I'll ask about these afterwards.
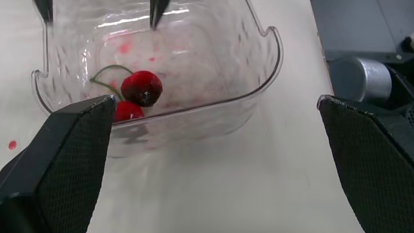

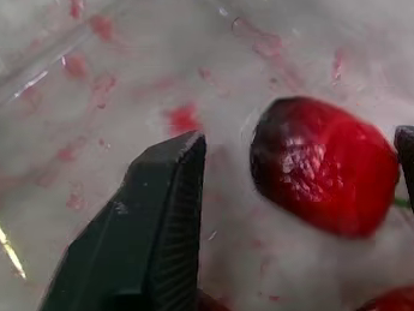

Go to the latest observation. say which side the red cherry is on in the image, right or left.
right
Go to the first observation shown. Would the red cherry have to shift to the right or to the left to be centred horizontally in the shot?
right
